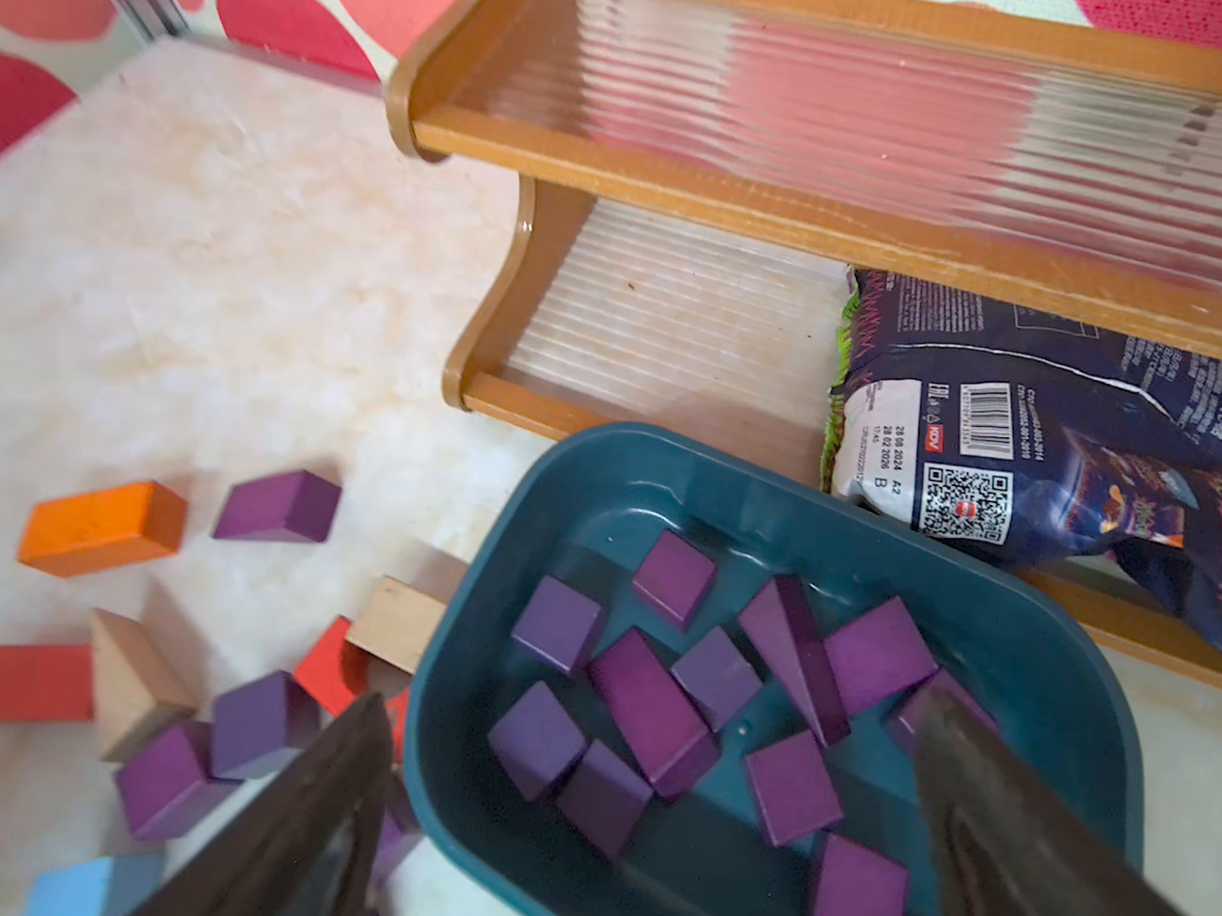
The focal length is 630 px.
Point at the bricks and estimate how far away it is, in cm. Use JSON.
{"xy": [878, 655], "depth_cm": 26.7}
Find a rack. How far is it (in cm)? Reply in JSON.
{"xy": [813, 20], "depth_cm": 29.0}
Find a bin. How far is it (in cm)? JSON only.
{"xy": [620, 439], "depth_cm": 28.8}
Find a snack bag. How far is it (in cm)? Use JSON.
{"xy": [1058, 431], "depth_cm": 25.8}
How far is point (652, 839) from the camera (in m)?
0.261
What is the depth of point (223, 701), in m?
0.270
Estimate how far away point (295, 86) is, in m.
0.546
